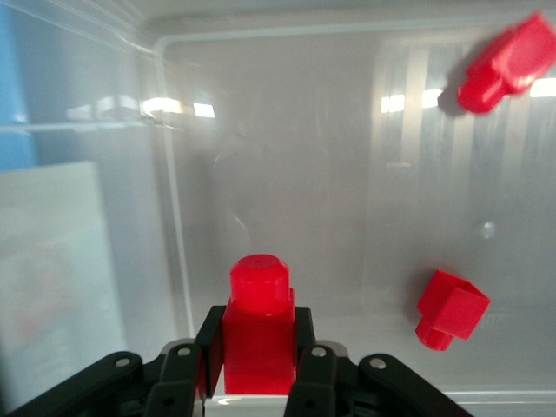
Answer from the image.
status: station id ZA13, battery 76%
Could you estimate how far the point at (239, 322) is from the camera (millimeters)?
=> 138
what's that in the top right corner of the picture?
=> a red block with a knob
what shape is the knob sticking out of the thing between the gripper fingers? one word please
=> cylinder
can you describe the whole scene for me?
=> a black gripper is holding a red block with a rounded knob on one end, inside what looks like a clear plastic bin. two more red pieces lie on the right side, one near the top corner and one lower down. bright reflections show on the shiny plastic.
Tell me how far into the scene the red block seen at (258, 326) sits, measured from the camera. (in millimeters)
=> 138
What's the camera depth reading for the point at (395, 58) (millimeters)?
=> 233
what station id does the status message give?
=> the station id is ZA13.
closer one? the point at (389, 88) / the point at (238, 393)
=> point at (238, 393)
